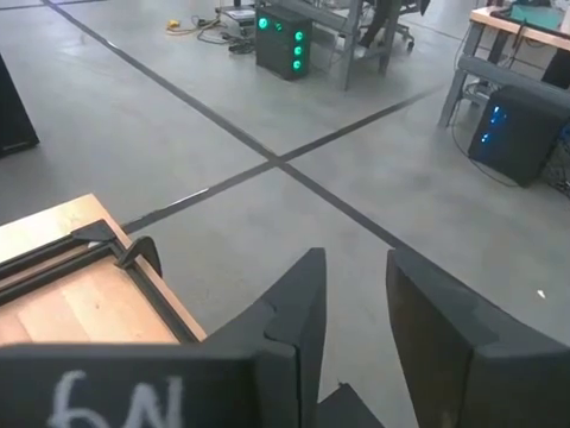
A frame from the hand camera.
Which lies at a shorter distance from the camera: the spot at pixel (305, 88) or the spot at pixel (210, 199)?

the spot at pixel (210, 199)

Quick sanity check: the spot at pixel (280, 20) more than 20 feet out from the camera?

no

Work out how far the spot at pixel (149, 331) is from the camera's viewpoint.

2.1 feet

